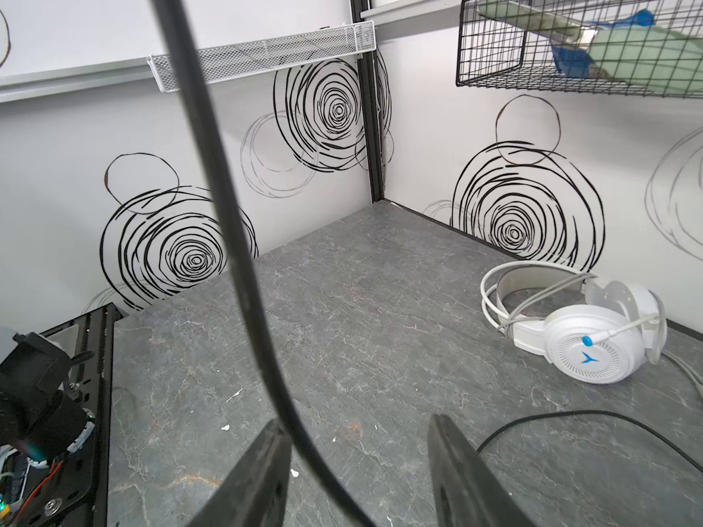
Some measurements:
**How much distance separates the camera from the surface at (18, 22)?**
around 45cm

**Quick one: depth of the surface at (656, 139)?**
around 39cm

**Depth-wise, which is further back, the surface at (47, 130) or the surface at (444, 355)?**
the surface at (47, 130)

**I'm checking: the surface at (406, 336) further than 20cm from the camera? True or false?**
true

